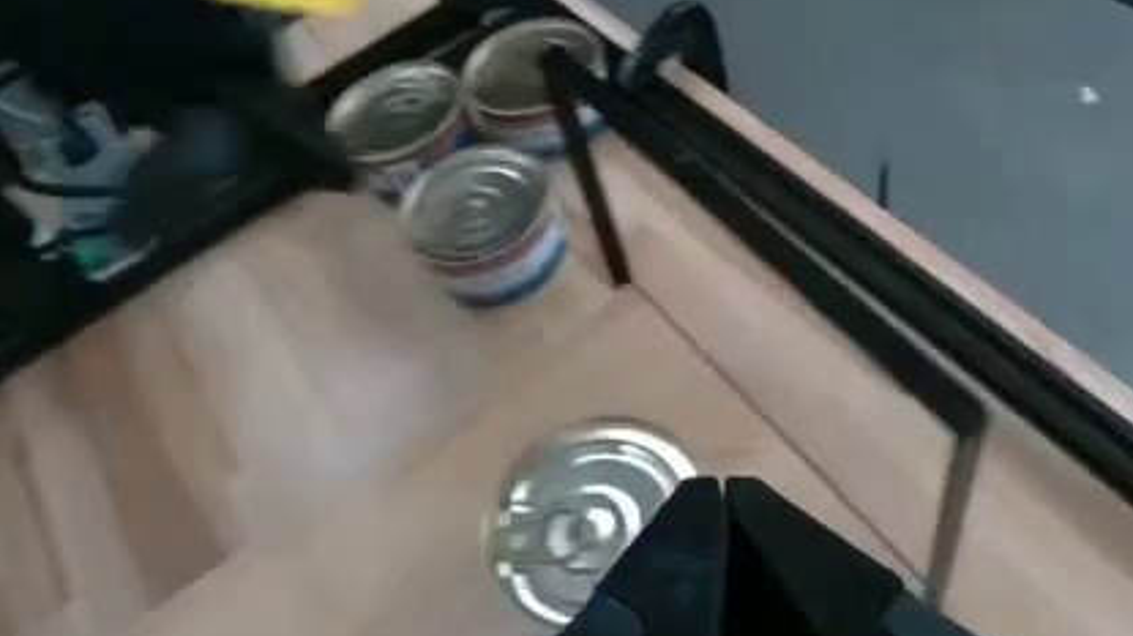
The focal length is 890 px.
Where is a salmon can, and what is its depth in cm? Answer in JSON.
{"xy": [481, 214], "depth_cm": 47.7}
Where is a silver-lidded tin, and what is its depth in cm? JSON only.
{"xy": [397, 124], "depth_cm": 52.8}
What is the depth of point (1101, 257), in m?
1.473
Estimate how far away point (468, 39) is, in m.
0.597
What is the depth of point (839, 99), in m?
1.790
